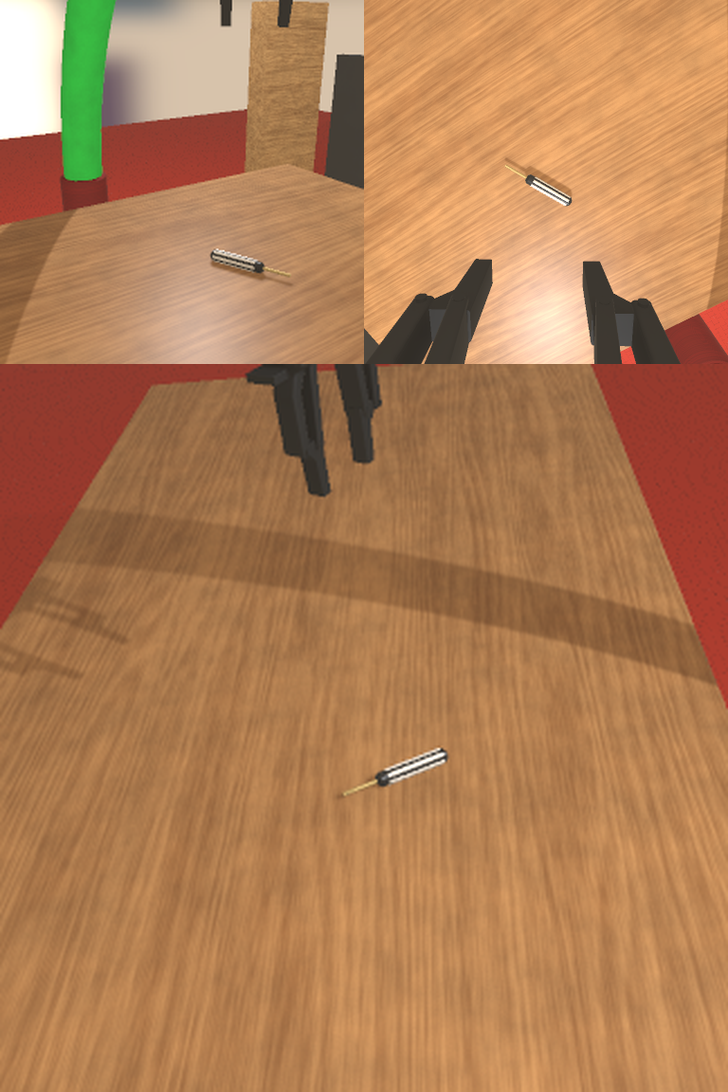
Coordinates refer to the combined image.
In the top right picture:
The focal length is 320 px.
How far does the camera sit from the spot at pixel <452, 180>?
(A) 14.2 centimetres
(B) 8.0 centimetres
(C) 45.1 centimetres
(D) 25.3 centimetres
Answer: (C)
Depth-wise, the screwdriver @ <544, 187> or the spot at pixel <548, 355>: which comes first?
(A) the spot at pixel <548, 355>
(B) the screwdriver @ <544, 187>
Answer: (B)
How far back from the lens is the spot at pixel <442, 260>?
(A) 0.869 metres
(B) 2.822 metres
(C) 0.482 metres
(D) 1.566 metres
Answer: (C)
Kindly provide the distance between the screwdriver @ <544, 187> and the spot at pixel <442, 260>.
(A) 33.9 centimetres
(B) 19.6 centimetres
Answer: (B)
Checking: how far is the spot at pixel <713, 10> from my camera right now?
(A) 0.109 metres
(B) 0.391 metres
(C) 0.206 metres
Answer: (B)
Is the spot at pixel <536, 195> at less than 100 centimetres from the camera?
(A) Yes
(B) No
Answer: (A)
